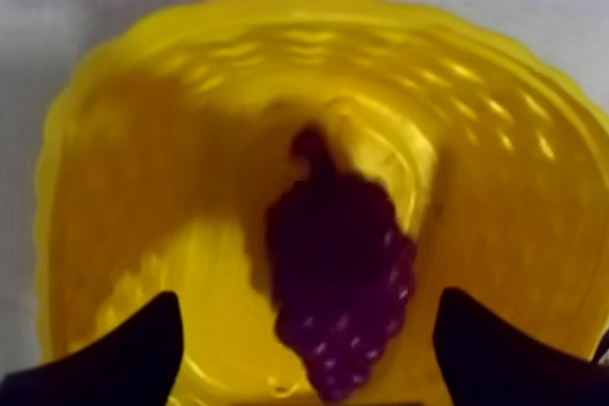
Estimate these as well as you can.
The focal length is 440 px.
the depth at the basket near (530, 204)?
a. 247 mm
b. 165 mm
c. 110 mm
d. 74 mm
b
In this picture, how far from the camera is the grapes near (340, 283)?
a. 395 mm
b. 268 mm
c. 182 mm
c
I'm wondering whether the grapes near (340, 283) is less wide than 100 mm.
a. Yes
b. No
a
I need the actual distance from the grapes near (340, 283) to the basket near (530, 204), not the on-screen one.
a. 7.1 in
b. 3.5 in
b
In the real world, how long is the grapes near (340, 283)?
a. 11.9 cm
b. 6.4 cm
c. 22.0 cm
a
